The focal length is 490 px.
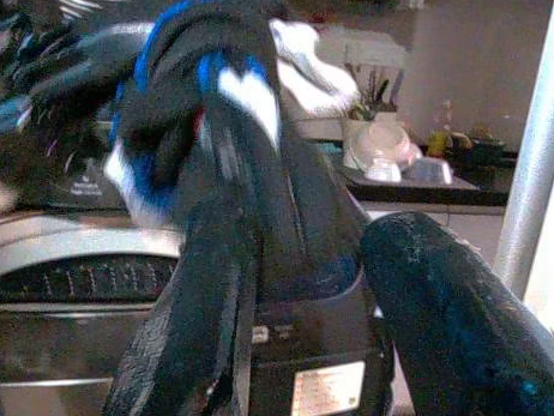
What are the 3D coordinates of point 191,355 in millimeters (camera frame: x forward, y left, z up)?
(60, 11, -18)

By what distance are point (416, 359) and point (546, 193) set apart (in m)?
0.29

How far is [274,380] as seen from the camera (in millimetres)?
396

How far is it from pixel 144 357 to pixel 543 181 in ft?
1.06

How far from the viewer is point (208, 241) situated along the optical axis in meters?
0.08

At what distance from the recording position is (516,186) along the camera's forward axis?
1.117 feet

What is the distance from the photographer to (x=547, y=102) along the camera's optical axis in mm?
314

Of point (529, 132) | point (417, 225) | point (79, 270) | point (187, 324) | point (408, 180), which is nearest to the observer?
point (187, 324)

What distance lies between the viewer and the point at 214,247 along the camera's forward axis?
78mm

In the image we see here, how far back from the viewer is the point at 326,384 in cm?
41.3

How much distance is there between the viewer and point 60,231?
752mm

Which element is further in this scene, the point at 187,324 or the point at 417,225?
the point at 417,225

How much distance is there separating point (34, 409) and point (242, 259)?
0.36 metres

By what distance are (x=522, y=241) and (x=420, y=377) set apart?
299mm

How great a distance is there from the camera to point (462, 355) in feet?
0.21

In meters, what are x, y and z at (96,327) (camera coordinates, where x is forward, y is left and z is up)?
(0.352, 0.131, -0.086)

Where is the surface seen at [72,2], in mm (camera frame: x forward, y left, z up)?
(610, 260, 261)

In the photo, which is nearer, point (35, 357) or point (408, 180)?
point (35, 357)

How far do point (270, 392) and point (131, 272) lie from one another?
46.8 centimetres

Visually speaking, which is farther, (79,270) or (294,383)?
(79,270)

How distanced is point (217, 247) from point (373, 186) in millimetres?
965

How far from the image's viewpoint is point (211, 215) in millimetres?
89

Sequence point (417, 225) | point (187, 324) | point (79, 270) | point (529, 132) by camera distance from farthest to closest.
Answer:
point (79, 270) > point (529, 132) > point (417, 225) > point (187, 324)
